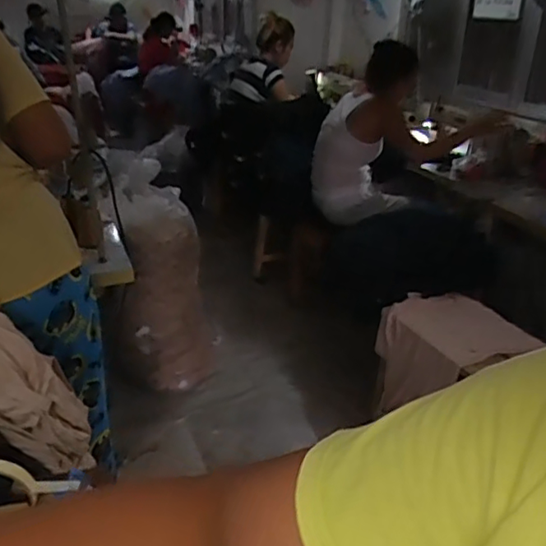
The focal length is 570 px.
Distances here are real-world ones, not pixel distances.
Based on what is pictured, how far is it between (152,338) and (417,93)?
1386mm

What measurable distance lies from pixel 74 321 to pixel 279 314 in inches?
45.44

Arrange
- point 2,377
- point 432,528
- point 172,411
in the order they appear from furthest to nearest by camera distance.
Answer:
point 172,411 > point 2,377 > point 432,528

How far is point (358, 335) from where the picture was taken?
2.076m

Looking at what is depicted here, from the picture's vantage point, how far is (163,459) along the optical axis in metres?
1.787

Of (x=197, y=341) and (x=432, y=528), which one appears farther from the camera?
(x=197, y=341)

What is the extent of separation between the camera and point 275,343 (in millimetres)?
2210

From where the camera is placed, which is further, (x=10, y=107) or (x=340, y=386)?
(x=340, y=386)

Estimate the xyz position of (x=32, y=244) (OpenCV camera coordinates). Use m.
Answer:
(-0.446, -0.053, 1.052)

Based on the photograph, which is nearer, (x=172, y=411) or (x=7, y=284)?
(x=7, y=284)

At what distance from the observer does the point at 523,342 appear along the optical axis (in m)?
1.575

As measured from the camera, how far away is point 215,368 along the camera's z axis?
2.084 metres

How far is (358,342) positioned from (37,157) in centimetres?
135.6

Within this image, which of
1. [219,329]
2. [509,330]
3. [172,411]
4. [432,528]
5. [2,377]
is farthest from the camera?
[219,329]

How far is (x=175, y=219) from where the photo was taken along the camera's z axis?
1.733 metres

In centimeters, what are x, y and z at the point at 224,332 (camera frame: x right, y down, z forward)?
(-19.5, 24.1, 229.4)

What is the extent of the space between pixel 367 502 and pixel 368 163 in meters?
1.892

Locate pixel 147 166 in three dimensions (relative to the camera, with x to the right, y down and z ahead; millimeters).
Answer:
(-457, -388, 2065)

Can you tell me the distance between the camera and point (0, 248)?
40.10 inches

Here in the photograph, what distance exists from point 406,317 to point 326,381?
620mm

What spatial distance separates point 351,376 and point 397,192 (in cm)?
70.8

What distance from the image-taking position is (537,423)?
0.207m

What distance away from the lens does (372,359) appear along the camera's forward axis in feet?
6.834
